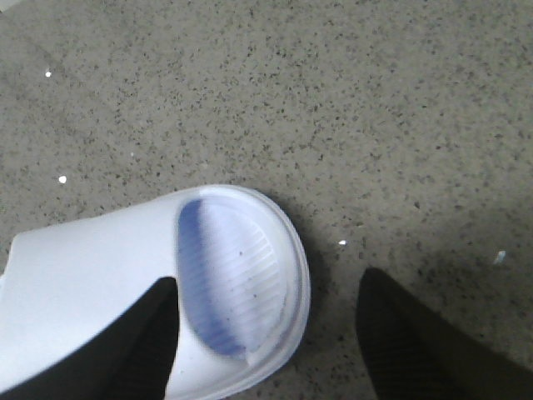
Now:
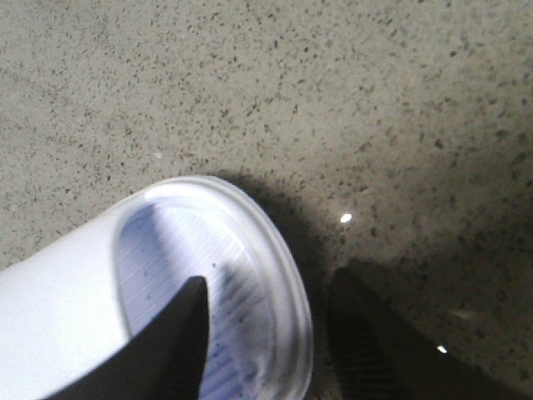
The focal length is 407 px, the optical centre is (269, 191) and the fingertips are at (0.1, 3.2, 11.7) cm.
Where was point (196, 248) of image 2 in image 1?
[229, 238]
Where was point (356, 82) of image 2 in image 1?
[369, 149]
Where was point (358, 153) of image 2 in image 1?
[360, 199]
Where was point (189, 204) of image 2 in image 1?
[232, 205]
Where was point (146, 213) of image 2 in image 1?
[193, 206]
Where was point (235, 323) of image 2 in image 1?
[249, 297]
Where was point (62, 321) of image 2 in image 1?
[131, 263]
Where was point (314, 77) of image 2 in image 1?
[339, 139]
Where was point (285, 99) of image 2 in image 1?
[314, 149]
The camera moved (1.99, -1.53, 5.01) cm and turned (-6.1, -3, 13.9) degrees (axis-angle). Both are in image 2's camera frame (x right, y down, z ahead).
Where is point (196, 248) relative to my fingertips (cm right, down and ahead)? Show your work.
Match in image 1: (229, 238)
Lens distortion: small
With the camera's turn undone = (229, 238) rotated by (6.1, 3, -13.9) degrees = (258, 200)
Disparity in x = 258 - 196 = 62 px
Pixels from centre = 258 - 269 = -11 px
Depth = (focal length * move right - pixels from centre * move ahead) / disparity = (407 * 1.99 - (-11) * 5.01) / 62 = (809.93 - (-55.11)) / 62 = 865.04 / 62 = 14.0 cm
Right of the camera = (x - centre x) * depth / focal length = (196 - 269) * 14.0 / 407 = -2.5 cm
Down from the camera = (y - centre y) * depth / focal length = (248 - 191) * 14.0 / 407 = 2.0 cm
Offset = (right, down, depth) - fingertips = (-2.5, 2.0, 14.0) - (0.1, 3.2, 11.7) = (-2.6, -1.2, 2.3) cm
Is that point where the fingertips would close? no
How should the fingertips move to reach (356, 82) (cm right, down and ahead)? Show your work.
Match in image 1: (369, 149)
Lens distortion: small
With the camera's turn undone = (369, 149) rotated by (6.1, 3, -13.9) degrees = (375, 78)
Disparity in x = 375 - 356 = 19 px
Pixels from centre = 375 - 269 = 106 px
Depth = (focal length * move right - pixels from centre * move ahead) / disparity = (407 * 1.99 - 106 * 5.01) / 19 = (809.93 - 531.06) / 19 = 278.87 / 19 = 14.7 cm
Right of the camera = (x - centre x) * depth / focal length = (356 - 269) * 14.7 / 407 = 3.1 cm
Down from the camera = (y - centre y) * depth / focal length = (82 - 191) * 14.7 / 407 = -3.9 cm
Offset = (right, down, depth) - fingertips = (3.1, -3.9, 14.7) - (0.1, 3.2, 11.7) = (3.0, -7.1, 3.0) cm
Is that point where the fingertips would close? no
